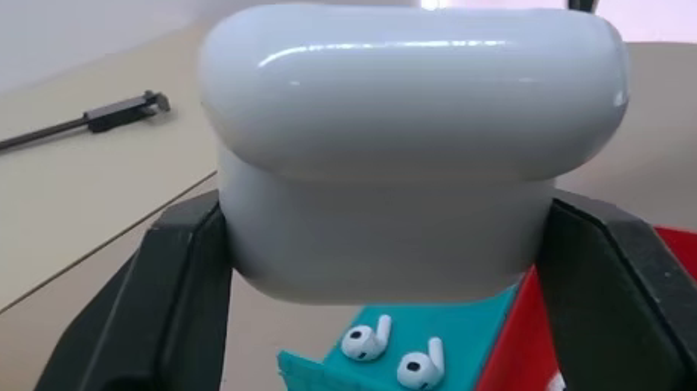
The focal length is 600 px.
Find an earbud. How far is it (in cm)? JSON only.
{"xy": [420, 371], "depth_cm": 23.5}
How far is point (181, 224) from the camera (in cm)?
8.3
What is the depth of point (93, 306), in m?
0.068
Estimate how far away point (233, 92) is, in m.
0.071
